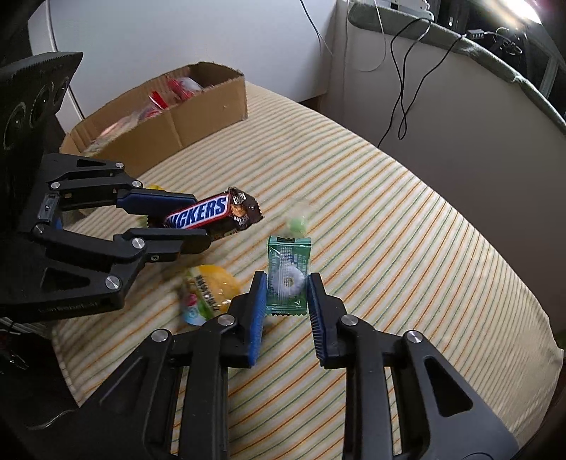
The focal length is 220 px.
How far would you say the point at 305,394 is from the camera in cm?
10.6

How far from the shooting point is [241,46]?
32.4 cm

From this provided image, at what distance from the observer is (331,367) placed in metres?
0.07

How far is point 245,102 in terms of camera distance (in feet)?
0.80

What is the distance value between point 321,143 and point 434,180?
0.41m

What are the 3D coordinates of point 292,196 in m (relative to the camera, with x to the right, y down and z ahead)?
(0.006, -0.024, 0.190)

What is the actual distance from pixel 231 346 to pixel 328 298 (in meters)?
0.05

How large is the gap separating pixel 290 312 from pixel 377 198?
0.13 metres

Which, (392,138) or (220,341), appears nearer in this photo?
(220,341)

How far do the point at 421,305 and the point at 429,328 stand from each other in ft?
0.07

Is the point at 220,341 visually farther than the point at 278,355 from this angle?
No

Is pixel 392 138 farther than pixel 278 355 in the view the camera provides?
Yes

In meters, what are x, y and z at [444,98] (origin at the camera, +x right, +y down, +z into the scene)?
(0.343, -0.270, 0.314)

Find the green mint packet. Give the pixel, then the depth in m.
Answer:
[287, 274], 0.117 m

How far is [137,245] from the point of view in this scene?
0.299 ft

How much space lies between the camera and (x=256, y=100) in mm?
292

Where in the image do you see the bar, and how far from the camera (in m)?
(212, 214), 0.131 m

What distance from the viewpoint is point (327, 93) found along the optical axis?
1.889ft

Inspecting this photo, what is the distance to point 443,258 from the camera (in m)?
0.15
